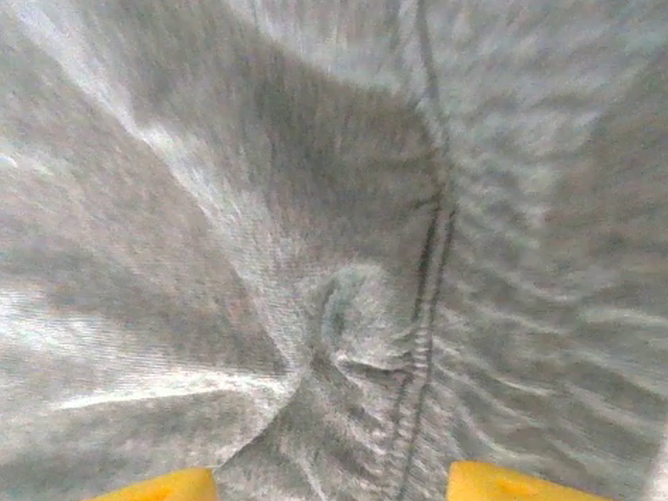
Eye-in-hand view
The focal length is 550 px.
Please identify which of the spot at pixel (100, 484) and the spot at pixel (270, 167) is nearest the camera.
The spot at pixel (270, 167), it seems.

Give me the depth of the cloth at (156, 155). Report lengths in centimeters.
It's roughly 12.7 cm from the lens.

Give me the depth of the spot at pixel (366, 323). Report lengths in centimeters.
Estimated at 13.4 cm.

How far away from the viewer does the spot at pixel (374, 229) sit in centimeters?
That's 12.6 cm.

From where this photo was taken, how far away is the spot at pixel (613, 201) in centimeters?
It's about 11.8 cm away.

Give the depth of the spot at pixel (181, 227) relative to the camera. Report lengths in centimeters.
Depth: 13.2 cm.

